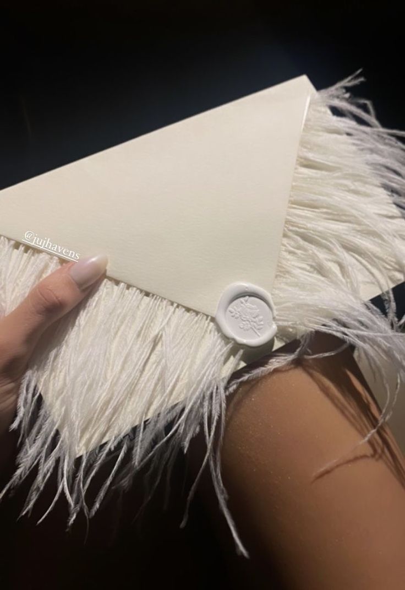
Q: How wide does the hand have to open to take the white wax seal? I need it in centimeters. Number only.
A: 3.0
